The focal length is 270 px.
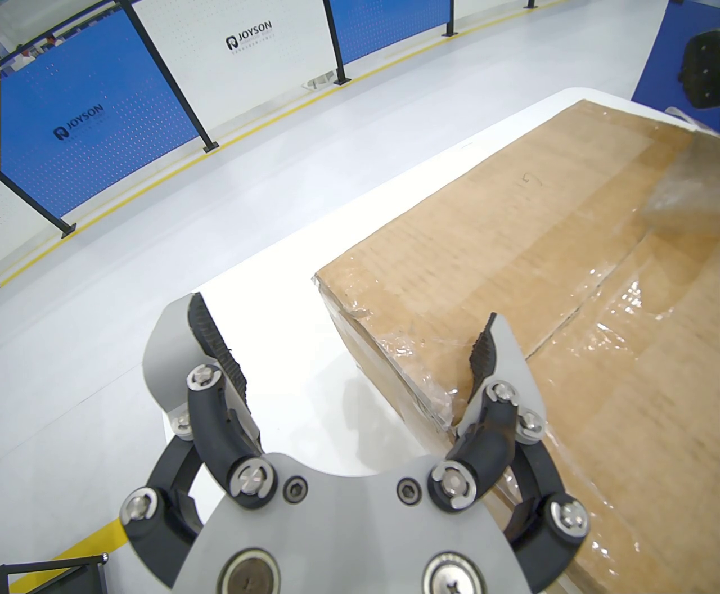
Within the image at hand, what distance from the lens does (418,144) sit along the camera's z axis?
168.0cm

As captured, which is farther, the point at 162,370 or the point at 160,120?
the point at 160,120

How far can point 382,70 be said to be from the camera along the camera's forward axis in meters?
2.47

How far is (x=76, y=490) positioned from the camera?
36.55 inches

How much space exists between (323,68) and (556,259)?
307.0cm

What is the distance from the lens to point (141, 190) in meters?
2.10

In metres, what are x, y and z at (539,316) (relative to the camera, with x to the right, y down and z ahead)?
(0.096, 0.006, 0.133)

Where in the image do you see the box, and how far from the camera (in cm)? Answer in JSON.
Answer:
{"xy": [540, 270], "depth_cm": 14.6}

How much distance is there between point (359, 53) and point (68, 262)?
3.00 m

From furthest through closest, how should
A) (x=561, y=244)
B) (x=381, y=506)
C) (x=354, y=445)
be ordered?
1. (x=354, y=445)
2. (x=561, y=244)
3. (x=381, y=506)

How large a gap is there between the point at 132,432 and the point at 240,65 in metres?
2.58

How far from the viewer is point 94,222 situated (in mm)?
1988

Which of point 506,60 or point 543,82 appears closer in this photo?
point 543,82

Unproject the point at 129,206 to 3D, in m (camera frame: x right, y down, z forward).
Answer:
(-1.704, -0.750, 2.001)

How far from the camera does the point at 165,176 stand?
7.029 feet

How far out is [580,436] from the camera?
10.3 centimetres

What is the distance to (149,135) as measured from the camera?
1978 millimetres

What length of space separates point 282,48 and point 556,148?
9.226 feet
